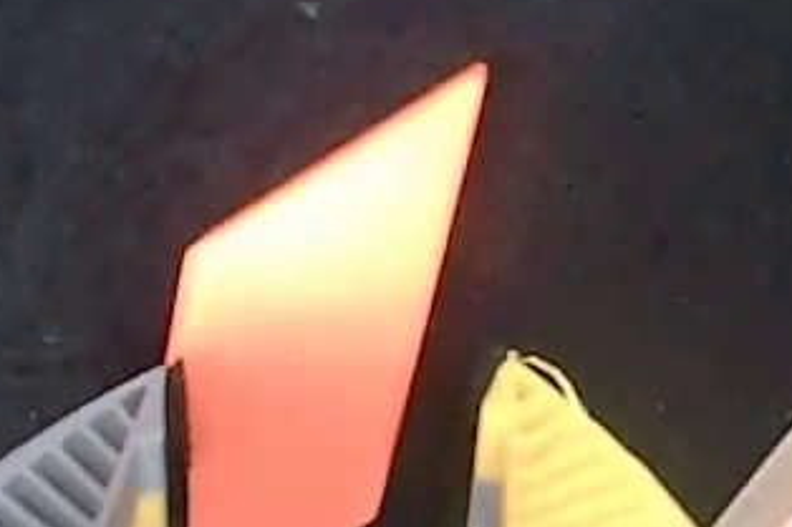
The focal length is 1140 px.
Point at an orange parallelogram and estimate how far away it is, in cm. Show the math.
Pixel: (306, 296)
Edge pixels: (174, 317), (411, 377)
Span in the image = sqrt((411 - 174)^2 + (377 - 317)^2) = 244 px
Actual span: about 2.6 cm
Distance = focal length * actual span / span in the image = 1140 * 2.6 / 244 = 12.1 cm
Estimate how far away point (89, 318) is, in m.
0.119
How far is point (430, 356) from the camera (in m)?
0.123
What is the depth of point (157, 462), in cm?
11.2
